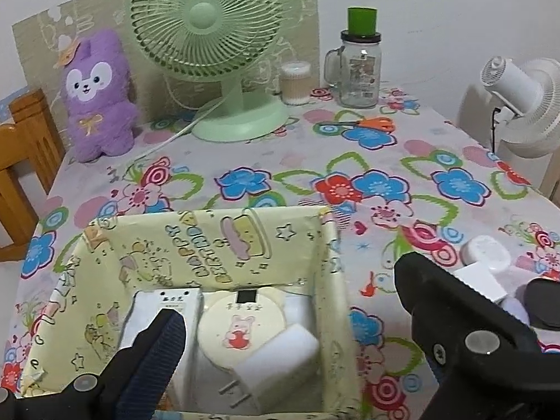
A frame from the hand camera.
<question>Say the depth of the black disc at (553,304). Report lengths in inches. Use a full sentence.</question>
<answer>The camera is separated from the black disc at (553,304) by 9.9 in.</answer>
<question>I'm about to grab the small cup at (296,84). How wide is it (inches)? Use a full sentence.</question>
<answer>From the image, the width of the small cup at (296,84) is estimated at 2.7 in.</answer>
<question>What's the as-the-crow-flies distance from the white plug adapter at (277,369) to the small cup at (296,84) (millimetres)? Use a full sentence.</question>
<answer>distance from the white plug adapter at (277,369) to the small cup at (296,84) is roughly 533 mm</answer>
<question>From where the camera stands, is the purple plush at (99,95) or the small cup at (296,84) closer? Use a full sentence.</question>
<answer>Comparing how far the purple plush at (99,95) and the small cup at (296,84) are from the camera, the nearer is the purple plush.</answer>
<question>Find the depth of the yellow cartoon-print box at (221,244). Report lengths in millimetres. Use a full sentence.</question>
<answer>The yellow cartoon-print box at (221,244) appears at a camera distance of 257 mm.</answer>
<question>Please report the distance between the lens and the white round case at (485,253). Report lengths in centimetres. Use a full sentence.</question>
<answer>Along the camera's viewing axis, the white round case at (485,253) is 30.6 cm out.</answer>
